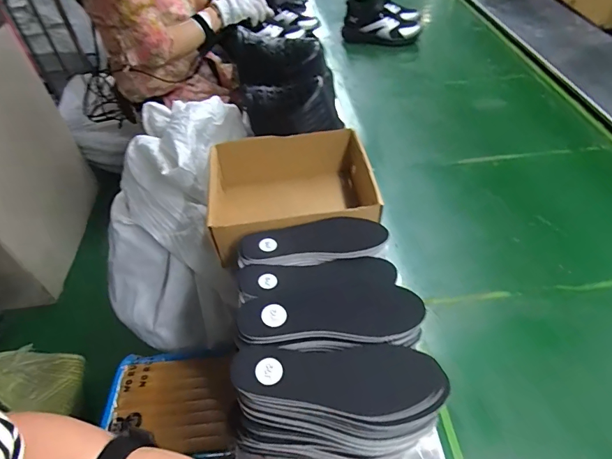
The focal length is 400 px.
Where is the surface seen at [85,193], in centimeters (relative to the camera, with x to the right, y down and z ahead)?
(-101.0, -16.4, 183.4)

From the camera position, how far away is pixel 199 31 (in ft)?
3.289

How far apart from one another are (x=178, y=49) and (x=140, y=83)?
0.511ft

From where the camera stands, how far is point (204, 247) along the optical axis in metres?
0.806

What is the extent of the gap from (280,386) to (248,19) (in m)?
1.041

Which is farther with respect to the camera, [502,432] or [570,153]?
[570,153]

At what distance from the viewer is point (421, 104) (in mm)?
1016

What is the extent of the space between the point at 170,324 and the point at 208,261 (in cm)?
17.6

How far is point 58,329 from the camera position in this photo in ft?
4.538

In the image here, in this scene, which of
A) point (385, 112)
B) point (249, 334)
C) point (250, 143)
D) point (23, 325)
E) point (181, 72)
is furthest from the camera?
point (23, 325)

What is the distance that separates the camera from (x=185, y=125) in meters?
0.777

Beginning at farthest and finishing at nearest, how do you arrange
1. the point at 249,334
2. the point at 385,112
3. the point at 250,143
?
the point at 385,112 > the point at 250,143 > the point at 249,334

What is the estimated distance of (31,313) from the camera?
55.01 inches

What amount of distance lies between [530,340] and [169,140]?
27.73 inches

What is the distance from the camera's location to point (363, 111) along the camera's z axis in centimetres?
100.9

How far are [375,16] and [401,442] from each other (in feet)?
3.996

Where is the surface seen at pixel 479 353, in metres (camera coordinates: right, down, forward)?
(0.243, 0.173, 0.565)

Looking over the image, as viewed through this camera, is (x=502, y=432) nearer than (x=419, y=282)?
Yes

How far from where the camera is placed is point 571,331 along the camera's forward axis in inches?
22.43

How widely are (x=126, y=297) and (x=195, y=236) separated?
0.242 m

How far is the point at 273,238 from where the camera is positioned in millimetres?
578

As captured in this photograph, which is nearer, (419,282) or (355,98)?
(419,282)

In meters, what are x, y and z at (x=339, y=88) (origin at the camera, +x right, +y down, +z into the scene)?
(0.091, -0.386, 1.103)
